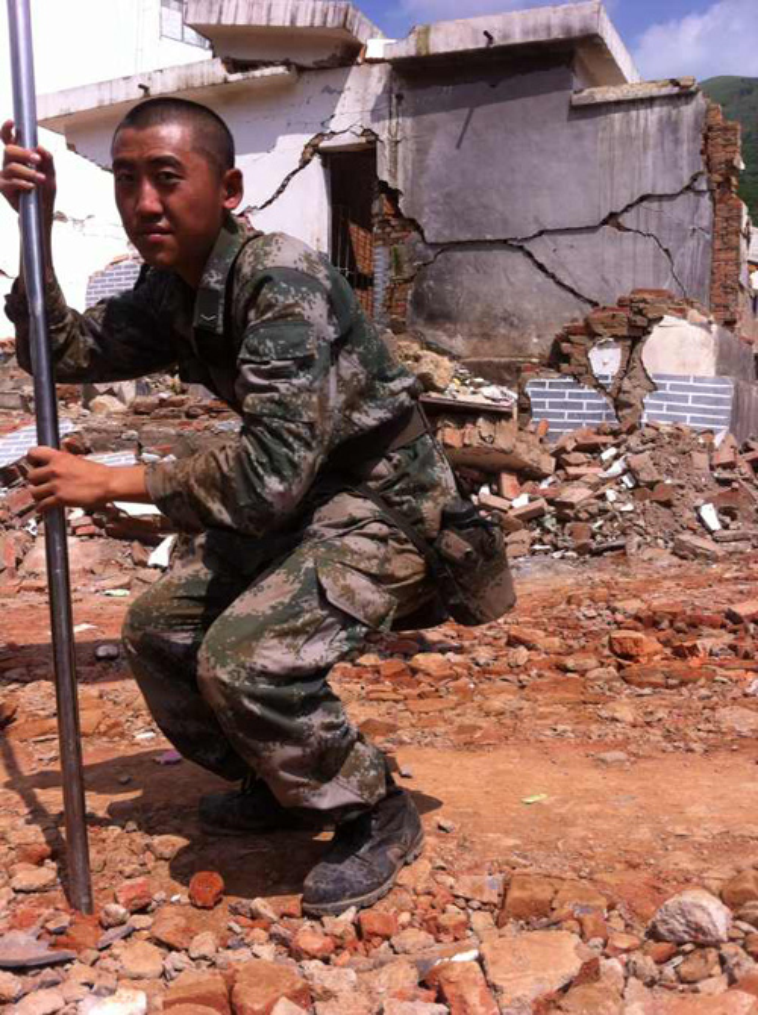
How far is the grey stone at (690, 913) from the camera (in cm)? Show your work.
Edges: (650, 921), (732, 921)
Physical span ≈ 15.7 cm
Span in the image = 732 − 650 = 82 px
Focal length ≈ 950 px
Depth = focal length × physical span / span in the image = 950 × 15.7 / 82 = 181.9 cm
